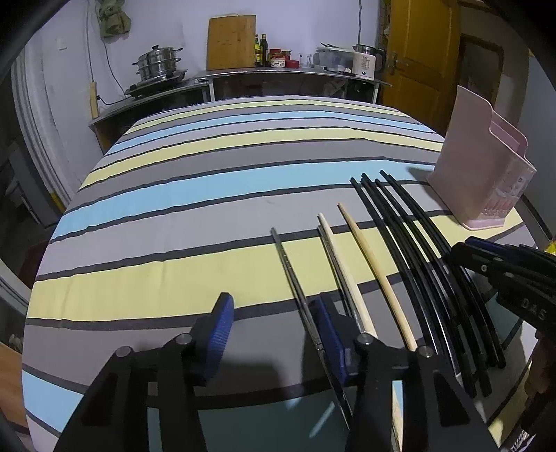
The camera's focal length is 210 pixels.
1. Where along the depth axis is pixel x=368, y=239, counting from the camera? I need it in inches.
6.5 inches
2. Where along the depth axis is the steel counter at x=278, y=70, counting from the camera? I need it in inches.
36.6 inches
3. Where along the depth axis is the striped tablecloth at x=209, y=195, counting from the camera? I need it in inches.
7.7 inches
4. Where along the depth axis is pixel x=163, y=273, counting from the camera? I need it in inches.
5.6 inches
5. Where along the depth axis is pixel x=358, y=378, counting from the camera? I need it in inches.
2.5 inches
